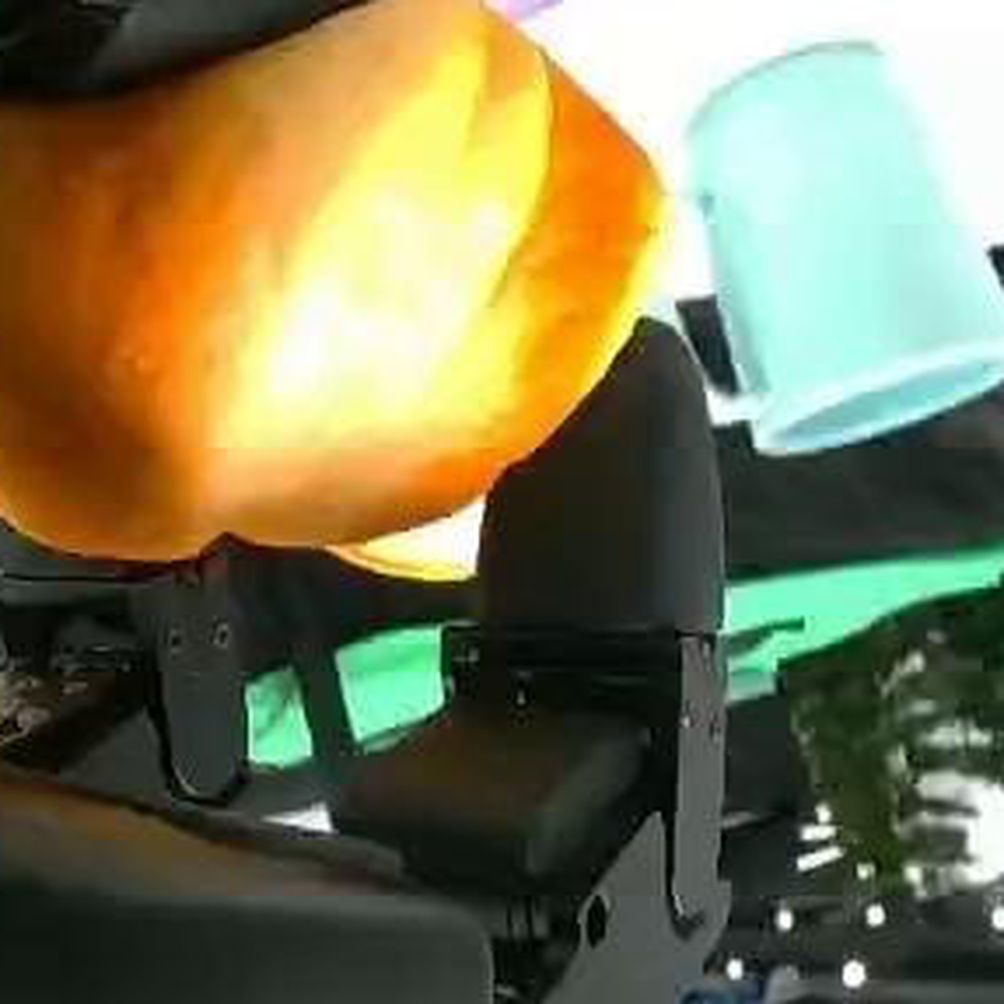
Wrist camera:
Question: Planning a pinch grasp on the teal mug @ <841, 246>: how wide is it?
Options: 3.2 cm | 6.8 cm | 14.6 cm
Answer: 6.8 cm

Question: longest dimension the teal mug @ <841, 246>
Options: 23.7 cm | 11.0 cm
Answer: 11.0 cm

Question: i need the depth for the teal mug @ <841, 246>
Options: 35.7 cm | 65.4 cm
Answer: 35.7 cm

